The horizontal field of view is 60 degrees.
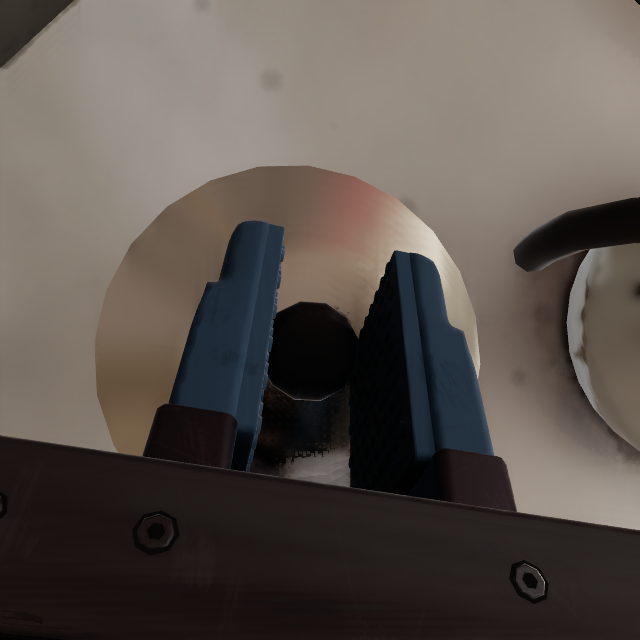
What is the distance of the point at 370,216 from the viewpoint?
0.17 metres

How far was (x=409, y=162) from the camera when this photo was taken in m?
0.35

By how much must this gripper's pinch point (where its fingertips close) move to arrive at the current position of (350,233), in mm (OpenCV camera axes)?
(9, -20, 29)

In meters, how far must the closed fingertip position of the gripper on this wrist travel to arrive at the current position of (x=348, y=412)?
0.04

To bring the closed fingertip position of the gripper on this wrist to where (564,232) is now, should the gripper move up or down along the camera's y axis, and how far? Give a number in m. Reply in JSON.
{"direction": "up", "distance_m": 0.035}

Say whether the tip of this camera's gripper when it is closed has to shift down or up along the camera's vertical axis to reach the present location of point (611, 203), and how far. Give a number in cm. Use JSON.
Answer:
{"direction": "up", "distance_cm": 4.5}

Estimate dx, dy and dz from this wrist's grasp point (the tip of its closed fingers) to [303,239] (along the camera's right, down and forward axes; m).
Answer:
(-0.005, -0.018, 0.024)

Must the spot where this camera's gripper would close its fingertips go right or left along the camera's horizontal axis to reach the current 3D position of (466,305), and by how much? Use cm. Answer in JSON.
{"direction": "right", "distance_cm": 4.6}

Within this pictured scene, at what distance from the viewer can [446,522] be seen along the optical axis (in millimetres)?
68

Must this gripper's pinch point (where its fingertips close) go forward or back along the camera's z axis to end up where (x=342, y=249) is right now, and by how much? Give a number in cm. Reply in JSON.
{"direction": "forward", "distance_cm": 2.5}

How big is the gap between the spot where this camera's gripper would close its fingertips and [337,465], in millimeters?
50

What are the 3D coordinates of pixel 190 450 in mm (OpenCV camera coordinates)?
(-17, 17, 73)

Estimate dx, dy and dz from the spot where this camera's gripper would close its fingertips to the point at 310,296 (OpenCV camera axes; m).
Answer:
(-0.003, -0.002, 0.021)

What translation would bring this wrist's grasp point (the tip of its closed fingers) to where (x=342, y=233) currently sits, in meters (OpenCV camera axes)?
(0.006, -0.020, 0.028)

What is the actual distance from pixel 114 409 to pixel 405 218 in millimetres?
103

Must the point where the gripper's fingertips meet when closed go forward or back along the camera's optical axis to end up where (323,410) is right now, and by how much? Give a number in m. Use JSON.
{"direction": "forward", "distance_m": 0.019}

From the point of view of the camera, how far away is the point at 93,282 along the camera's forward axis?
12.64 inches

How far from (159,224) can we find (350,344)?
7.1 centimetres

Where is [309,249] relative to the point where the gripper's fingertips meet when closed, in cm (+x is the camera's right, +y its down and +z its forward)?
(-0.3, -1.5, 2.3)

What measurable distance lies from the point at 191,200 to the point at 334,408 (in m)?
0.07
